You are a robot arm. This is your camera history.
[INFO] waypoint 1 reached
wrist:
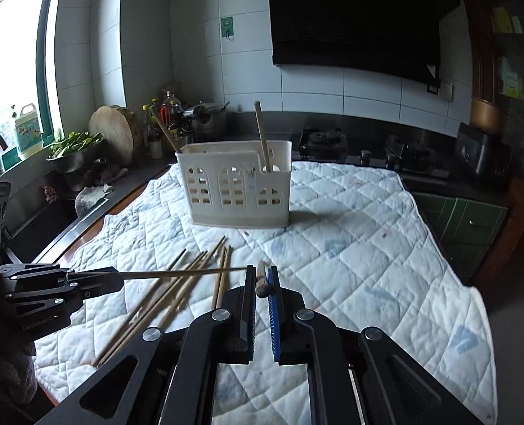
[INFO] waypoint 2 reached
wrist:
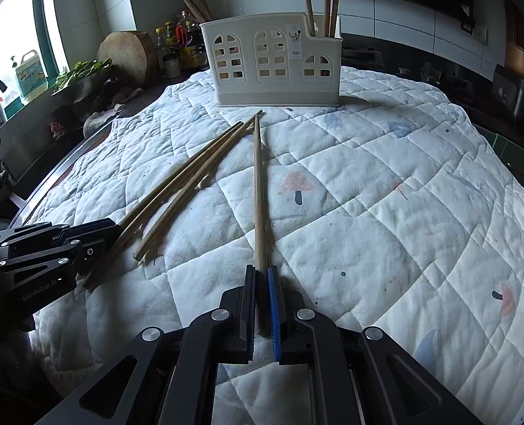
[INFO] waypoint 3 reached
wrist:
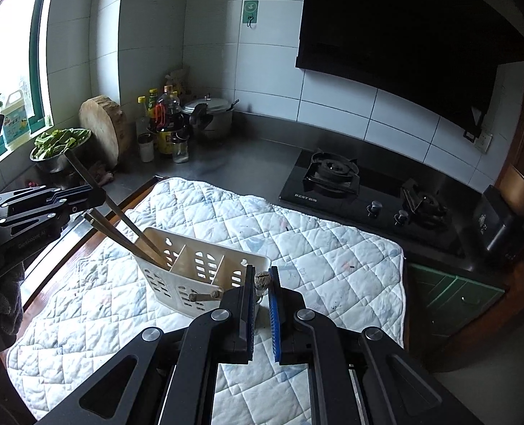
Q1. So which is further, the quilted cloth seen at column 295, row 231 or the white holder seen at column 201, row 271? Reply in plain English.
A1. Of the quilted cloth seen at column 295, row 231 and the white holder seen at column 201, row 271, the more distant from the viewpoint is the quilted cloth.

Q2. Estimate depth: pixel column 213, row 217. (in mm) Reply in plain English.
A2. Pixel column 213, row 217 sits 551mm from the camera.

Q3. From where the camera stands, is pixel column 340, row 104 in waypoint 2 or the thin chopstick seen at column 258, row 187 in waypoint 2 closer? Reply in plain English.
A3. Out of pixel column 340, row 104 in waypoint 2 and the thin chopstick seen at column 258, row 187 in waypoint 2, closest to the camera is the thin chopstick seen at column 258, row 187 in waypoint 2.

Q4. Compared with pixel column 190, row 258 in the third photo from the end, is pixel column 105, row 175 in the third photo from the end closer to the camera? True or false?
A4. False

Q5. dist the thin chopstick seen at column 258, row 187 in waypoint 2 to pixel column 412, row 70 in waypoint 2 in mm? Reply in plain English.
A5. Going straight from the thin chopstick seen at column 258, row 187 in waypoint 2 to pixel column 412, row 70 in waypoint 2 covers 1154mm.

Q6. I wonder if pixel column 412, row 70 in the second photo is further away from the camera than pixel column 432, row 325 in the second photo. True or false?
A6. True

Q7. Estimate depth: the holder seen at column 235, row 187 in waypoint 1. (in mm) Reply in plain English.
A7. The camera's distance to the holder seen at column 235, row 187 in waypoint 1 comes out to 362mm.

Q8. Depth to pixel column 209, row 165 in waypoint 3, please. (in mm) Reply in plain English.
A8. Along the camera's viewing axis, pixel column 209, row 165 in waypoint 3 is 799mm out.

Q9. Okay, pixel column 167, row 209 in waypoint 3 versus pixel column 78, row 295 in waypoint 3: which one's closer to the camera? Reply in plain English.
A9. Between pixel column 167, row 209 in waypoint 3 and pixel column 78, row 295 in waypoint 3, the one closer to the camera is pixel column 78, row 295 in waypoint 3.

